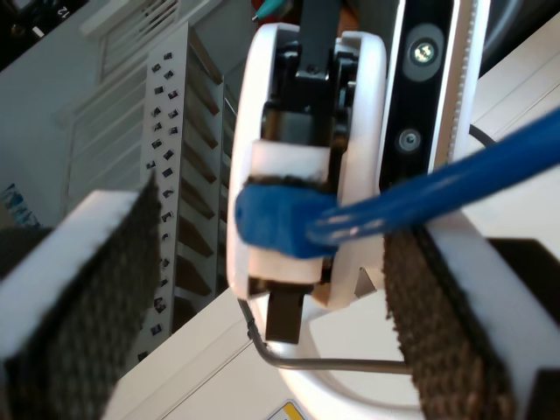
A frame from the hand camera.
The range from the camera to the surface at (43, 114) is 387.9 centimetres.
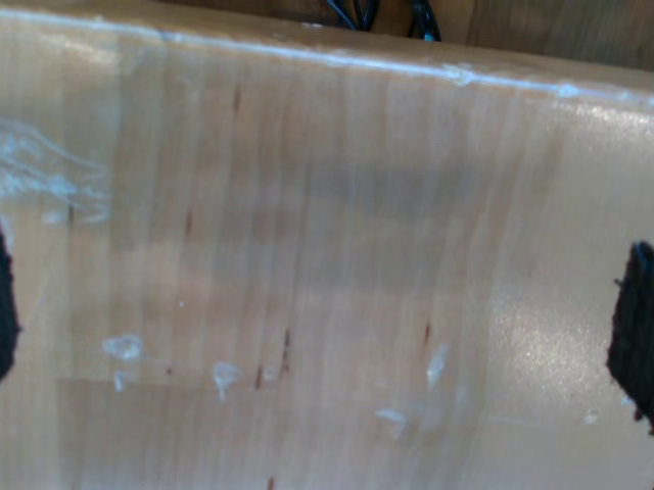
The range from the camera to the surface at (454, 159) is 10.2 centimetres.
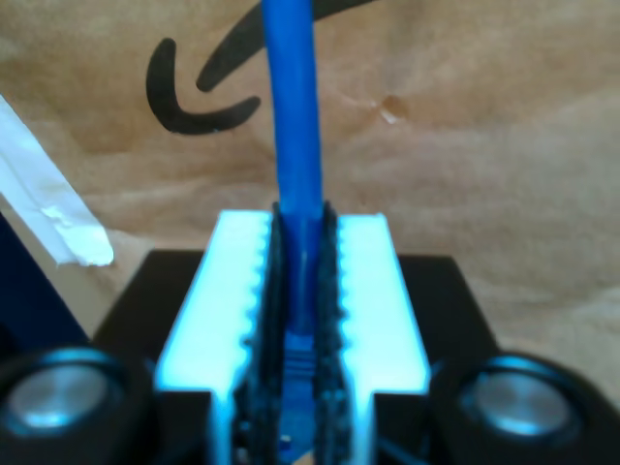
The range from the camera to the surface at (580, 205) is 31.2 centimetres.
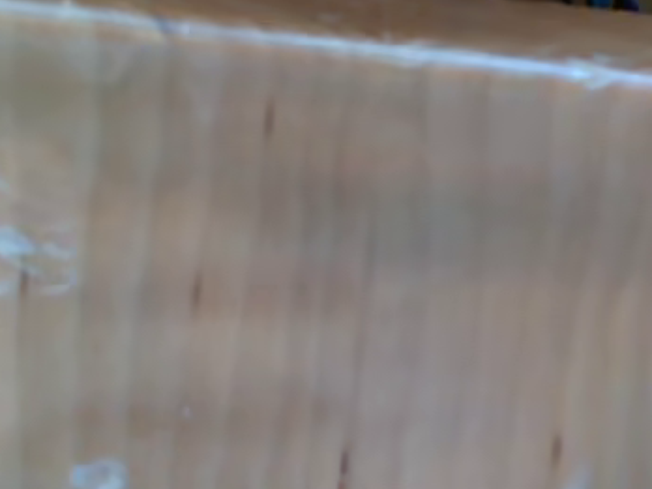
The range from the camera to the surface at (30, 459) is 14.0 centimetres.
